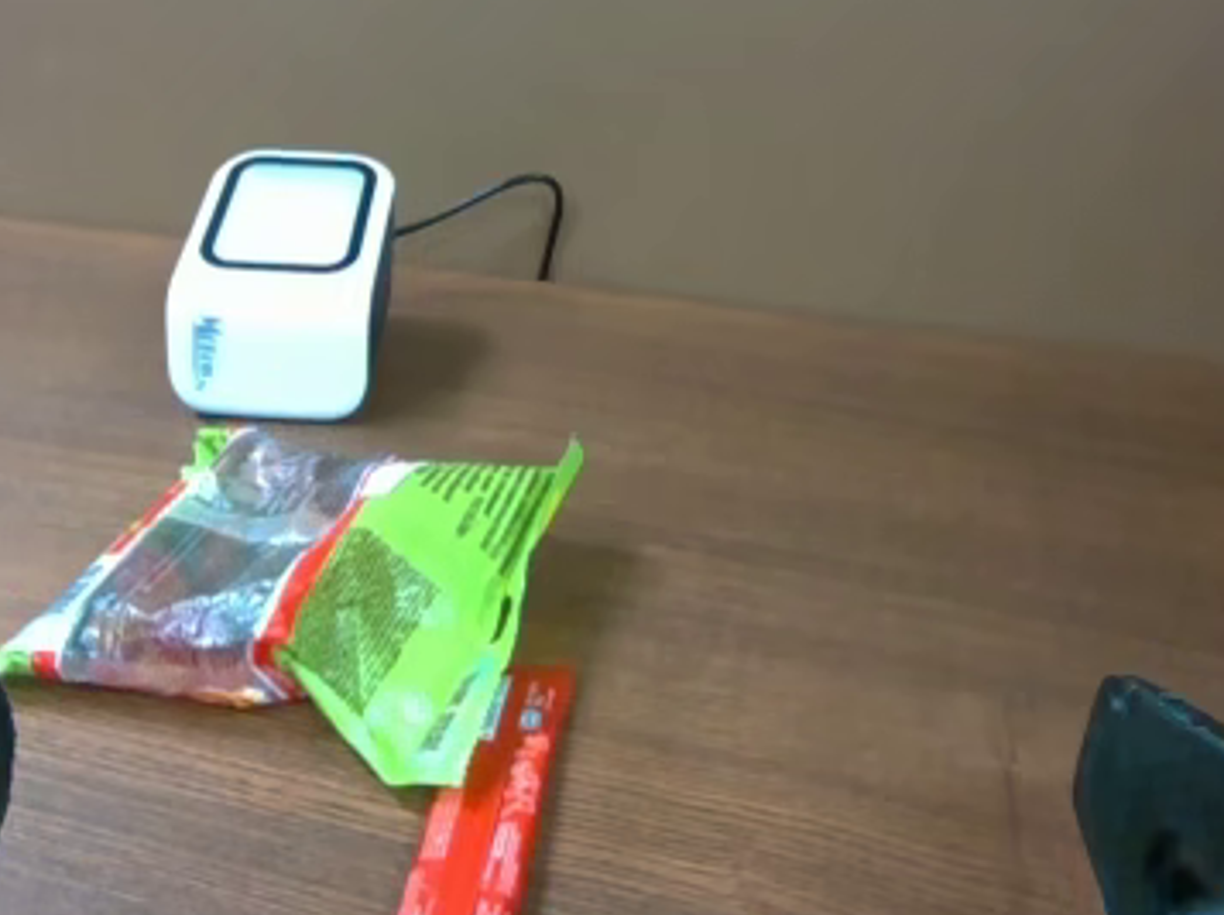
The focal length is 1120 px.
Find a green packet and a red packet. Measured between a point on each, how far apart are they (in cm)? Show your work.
Green packet: pixel (317, 577), depth ≈ 33.2 cm
Red packet: pixel (481, 820), depth ≈ 30.4 cm
Gap in the image plane ≈ 7.9 cm
Depth gap = 33.2 - 30.4 = 2.8 cm
Straight-line distance = sqrt(gap in the image plane^2 + depth gap^2) = sqrt(7.9^2 + 2.8^2) = 8.4 cm
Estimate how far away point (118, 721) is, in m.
0.33
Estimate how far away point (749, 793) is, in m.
0.32
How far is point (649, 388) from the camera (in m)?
0.53
